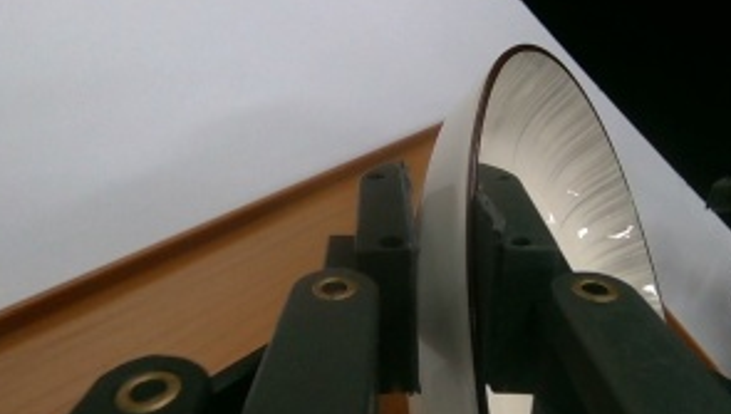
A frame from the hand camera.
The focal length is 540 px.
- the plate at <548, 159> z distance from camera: 196 millimeters.
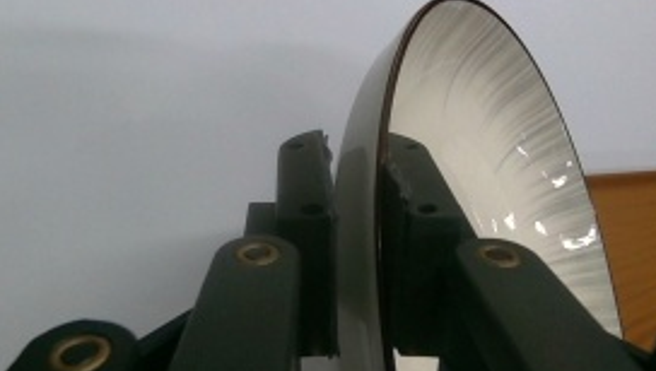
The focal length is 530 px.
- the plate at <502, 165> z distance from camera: 204 millimeters.
